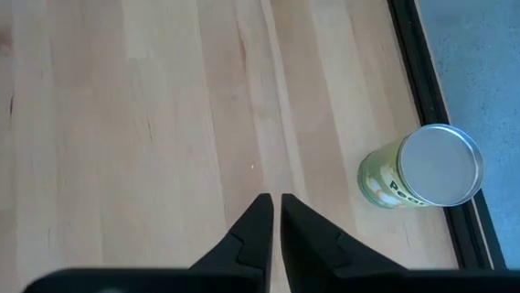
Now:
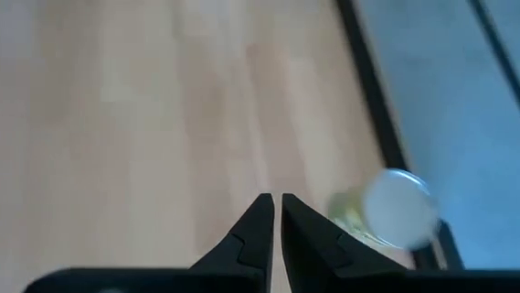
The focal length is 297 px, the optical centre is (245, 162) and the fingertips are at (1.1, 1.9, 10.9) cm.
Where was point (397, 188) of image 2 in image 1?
[436, 144]
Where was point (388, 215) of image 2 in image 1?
[427, 172]
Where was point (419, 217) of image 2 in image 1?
[460, 174]
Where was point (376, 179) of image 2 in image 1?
[413, 135]
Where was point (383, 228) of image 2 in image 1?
[421, 186]
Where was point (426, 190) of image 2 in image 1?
[470, 146]
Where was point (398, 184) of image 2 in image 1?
[439, 139]
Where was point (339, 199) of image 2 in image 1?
[372, 156]
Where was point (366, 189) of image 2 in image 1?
[405, 144]
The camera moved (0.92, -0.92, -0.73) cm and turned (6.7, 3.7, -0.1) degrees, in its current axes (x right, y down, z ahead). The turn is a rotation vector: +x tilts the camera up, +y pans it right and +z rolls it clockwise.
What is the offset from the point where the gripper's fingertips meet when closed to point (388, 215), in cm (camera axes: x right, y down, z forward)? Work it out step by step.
Match in image 1: (427, 172)
Lens distortion: small
Without the rotation = (427, 172) rotated by (-6.7, -3.7, 0.1) degrees = (403, 206)
Disparity in x = 403 - 388 = 15 px
Pixels from centre = 403 - 245 = 158 px
Depth = (focal length * move right - pixels from centre * move ahead) / disparity = (297 * 0.92 - 158 * (-0.73)) / 15 = (273.24 - (-115.34)) / 15 = 388.58 / 15 = 25.9 cm
Right of the camera: about 12.7 cm
Down from the camera: about 4.7 cm
From the fingertips = (right, down, depth) - fingertips = (12.7, 4.7, 25.9) - (1.1, 1.9, 10.9) = (11.6, 2.8, 15.0) cm
Between the fingers? no
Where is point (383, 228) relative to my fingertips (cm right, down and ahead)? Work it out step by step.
Match in image 1: (421, 186)
Lens distortion: small
Without the rotation = (421, 186) rotated by (-6.7, -3.7, 0.1) degrees = (398, 220)
Disparity in x = 398 - 383 = 15 px
Pixels from centre = 398 - 245 = 153 px
Depth = (focal length * move right - pixels from centre * move ahead) / disparity = (297 * 0.92 - 153 * (-0.73)) / 15 = (273.24 - (-111.69)) / 15 = 384.93 / 15 = 25.7 cm
Right of the camera: about 12.1 cm
Down from the camera: about 5.7 cm
From the fingertips = (right, down, depth) - fingertips = (12.1, 5.7, 25.7) - (1.1, 1.9, 10.9) = (11.0, 3.8, 14.8) cm
Between the fingers? no
